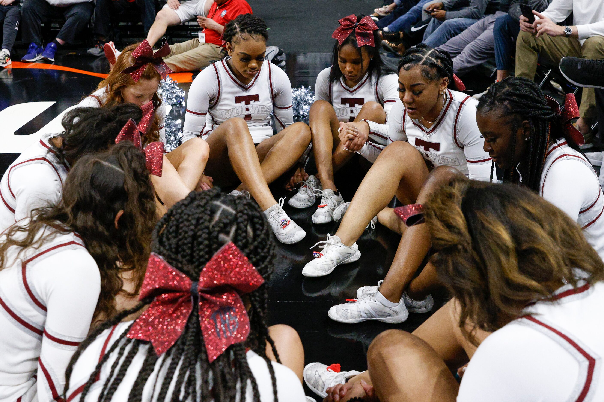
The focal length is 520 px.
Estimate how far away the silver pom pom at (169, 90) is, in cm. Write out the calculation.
Opposite edges: (160, 81), (182, 104)
True size ≈ 27.7 cm
Size in the image = √((182 − 160)² + (104 − 81)²) = 32 px
Distance from the camera = focal length × true size ÷ size in the image = 520 × 27.7 ÷ 32 = 450.1 cm
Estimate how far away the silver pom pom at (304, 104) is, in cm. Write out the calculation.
Opposite edges: (303, 85), (303, 121)
True size ≈ 29.3 cm
Size in the image = 121 − 85 = 36 px
Distance from the camera = focal length × true size ÷ size in the image = 520 × 29.3 ÷ 36 = 423.2 cm
